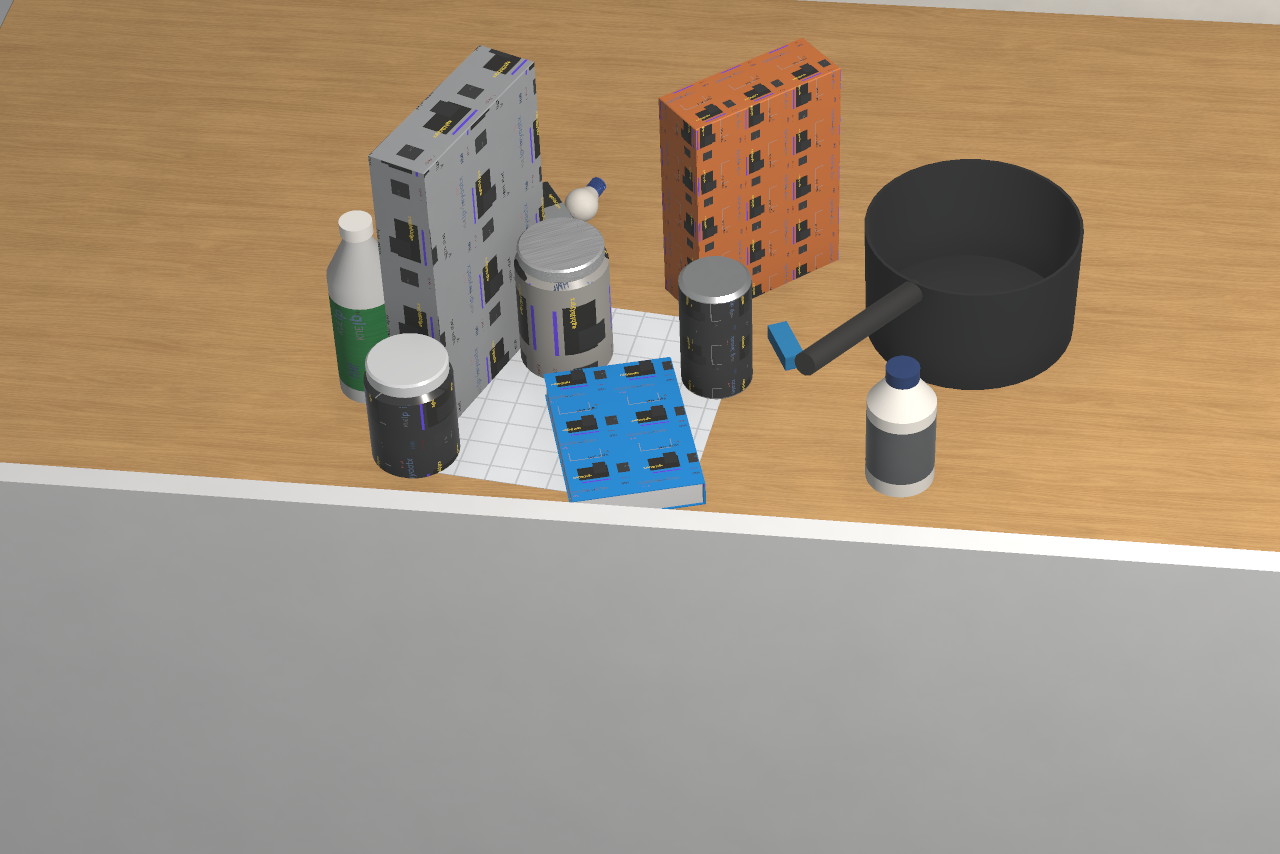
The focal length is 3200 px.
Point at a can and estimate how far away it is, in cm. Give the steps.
Pixel: (715, 327)
Edge pixels: (714, 256), (716, 398)
Apparent size = √((716 - 714)² + (398 - 256)²) = 142 px
True size ≈ 13.2 cm
Distance = focal length · true size / apparent size = 3200 · 13.2 / 142 = 297.5 cm
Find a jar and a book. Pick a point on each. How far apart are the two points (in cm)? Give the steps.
Jar: pixel (411, 406), depth ≈ 280.0 cm
Book: pixel (625, 436), depth ≈ 285.9 cm
Difference across the image ≈ 18.9 cm
Depth difference = 285.9 - 280.0 = 5.9 cm
Total distance = √(difference across the image² + depth difference²) = √(18.9² + 5.9²) = 19.8 cm
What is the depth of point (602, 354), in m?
2.947
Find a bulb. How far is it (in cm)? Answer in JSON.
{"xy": [585, 200], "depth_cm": 310.9}
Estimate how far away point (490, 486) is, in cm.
285.6
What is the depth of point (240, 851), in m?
2.637
